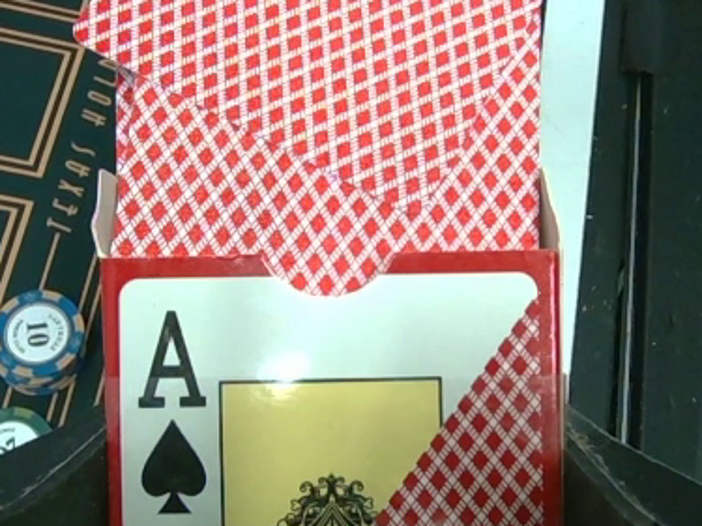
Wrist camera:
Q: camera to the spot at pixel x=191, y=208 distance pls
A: 10.7 cm
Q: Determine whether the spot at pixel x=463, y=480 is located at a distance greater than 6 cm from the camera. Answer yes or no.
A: yes
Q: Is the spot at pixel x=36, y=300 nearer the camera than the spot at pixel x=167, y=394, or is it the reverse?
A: the spot at pixel x=167, y=394
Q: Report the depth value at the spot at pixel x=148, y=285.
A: 10.2 cm
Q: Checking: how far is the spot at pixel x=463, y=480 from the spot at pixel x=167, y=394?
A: 4.1 cm
